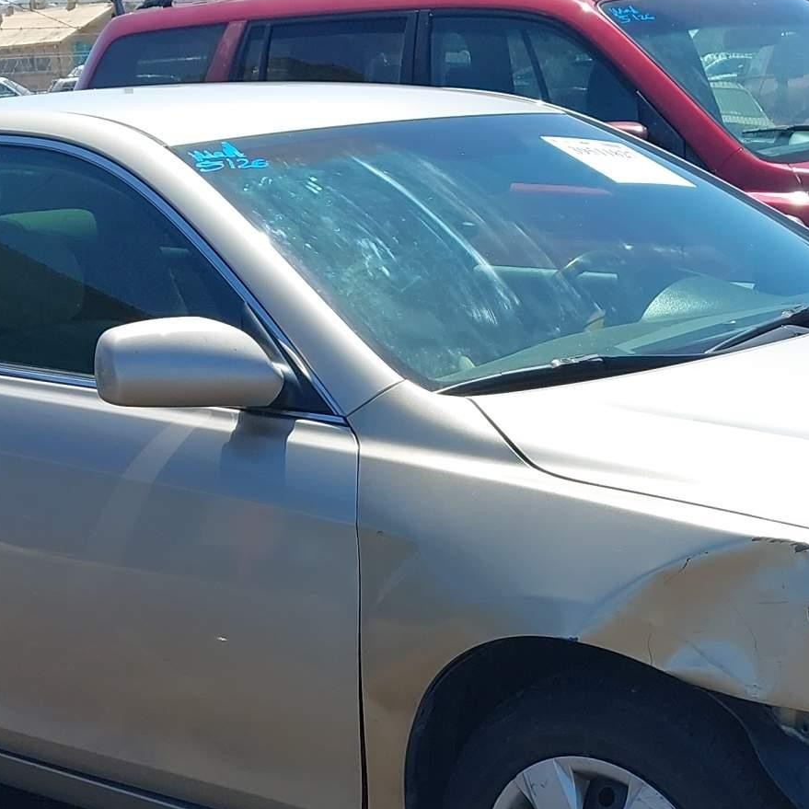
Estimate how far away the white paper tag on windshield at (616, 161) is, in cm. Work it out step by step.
Opposite edges: (541, 137), (693, 186)
True size ≈ 38.2 cm
Apparent size = sqrt((693 - 541)^2 + (186 - 137)^2) = 160 px
Focal length ≈ 1970 px
Distance from the camera = focal length * true size / apparent size = 1970 * 38.2 / 160 = 470.3 cm
